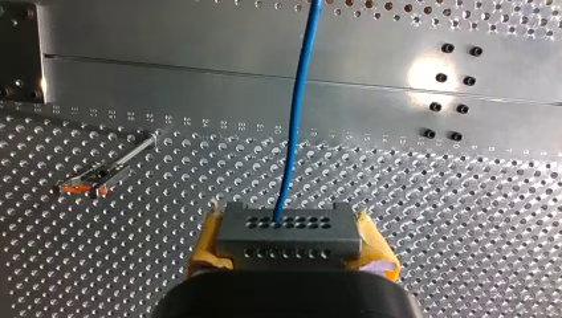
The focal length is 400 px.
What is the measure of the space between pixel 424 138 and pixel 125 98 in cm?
33.0

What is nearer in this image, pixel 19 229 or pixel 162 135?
pixel 162 135

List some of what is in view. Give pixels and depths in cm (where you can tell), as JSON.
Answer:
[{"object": "blue cable", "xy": [298, 100]}, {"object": "grey connector", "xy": [289, 232]}, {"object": "orange-tipped clip", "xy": [100, 178], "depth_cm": 31.5}]

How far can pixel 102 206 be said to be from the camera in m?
0.466

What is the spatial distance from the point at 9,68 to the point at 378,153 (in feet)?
1.320

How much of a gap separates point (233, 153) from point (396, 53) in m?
0.204

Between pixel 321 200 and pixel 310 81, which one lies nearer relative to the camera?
pixel 310 81

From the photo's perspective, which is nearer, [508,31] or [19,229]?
[508,31]

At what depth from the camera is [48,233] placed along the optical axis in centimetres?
47.6

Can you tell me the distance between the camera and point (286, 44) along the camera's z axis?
41.3cm

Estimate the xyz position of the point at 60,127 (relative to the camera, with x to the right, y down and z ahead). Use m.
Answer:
(-0.243, -0.046, 0.438)

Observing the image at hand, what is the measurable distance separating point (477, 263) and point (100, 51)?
0.497 metres

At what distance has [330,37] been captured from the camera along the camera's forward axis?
411 millimetres

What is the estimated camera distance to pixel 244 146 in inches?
17.57

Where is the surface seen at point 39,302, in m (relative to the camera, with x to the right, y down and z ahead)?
(-0.308, 0.168, 0.506)

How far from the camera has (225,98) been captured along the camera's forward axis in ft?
1.410

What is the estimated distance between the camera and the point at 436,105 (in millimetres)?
430

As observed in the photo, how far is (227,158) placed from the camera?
45.0cm
